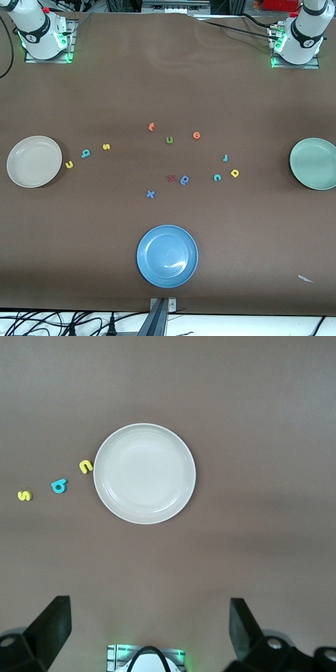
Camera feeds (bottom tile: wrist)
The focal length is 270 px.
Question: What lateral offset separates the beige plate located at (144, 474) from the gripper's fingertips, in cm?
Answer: left by 3.8 cm

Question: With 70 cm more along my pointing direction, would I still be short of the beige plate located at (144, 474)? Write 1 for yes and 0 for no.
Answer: 0

